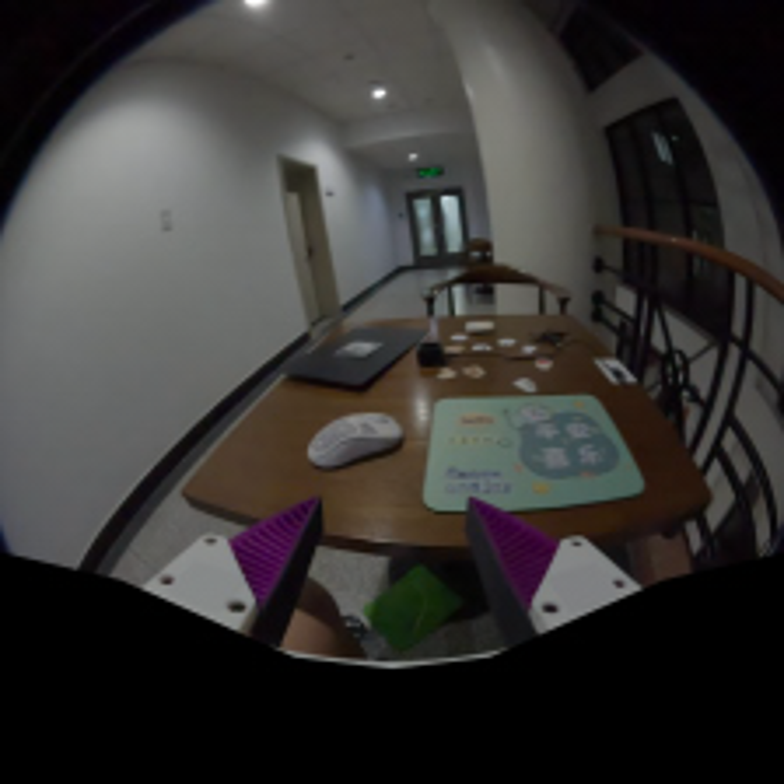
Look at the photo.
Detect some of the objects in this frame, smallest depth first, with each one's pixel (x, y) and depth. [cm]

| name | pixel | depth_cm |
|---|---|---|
| green mouse pad | [526, 453] | 33.4 |
| white computer mouse | [351, 439] | 36.4 |
| white card | [617, 372] | 45.6 |
| small black box | [428, 351] | 57.5 |
| black laptop | [355, 358] | 63.8 |
| green mouse pad | [418, 603] | 73.0 |
| wooden chair | [481, 274] | 137.3 |

